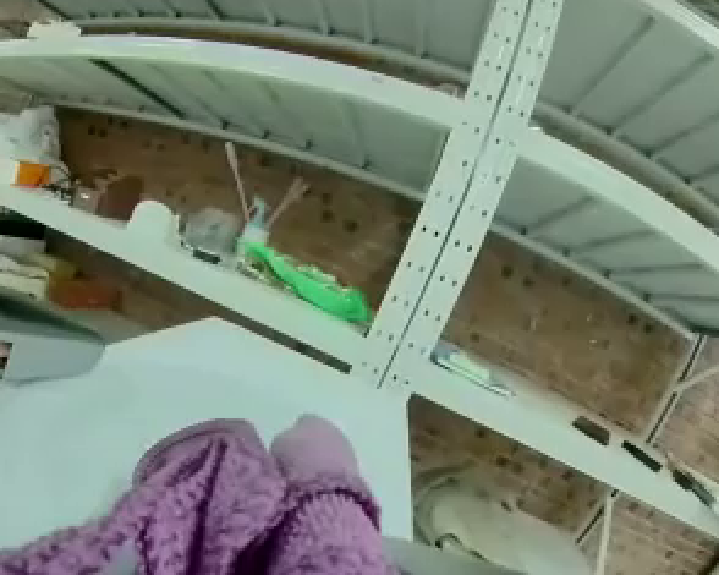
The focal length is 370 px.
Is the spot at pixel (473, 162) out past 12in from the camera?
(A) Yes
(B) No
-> (A)
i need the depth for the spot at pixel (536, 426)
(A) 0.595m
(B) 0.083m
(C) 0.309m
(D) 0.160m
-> (A)
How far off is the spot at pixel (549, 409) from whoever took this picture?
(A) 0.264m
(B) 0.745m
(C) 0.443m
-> (B)
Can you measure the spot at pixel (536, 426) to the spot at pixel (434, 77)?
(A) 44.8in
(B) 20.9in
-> (A)
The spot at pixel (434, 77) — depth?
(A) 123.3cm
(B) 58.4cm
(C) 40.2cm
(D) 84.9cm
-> (A)
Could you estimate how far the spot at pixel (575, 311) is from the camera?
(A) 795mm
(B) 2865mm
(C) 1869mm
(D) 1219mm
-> (D)
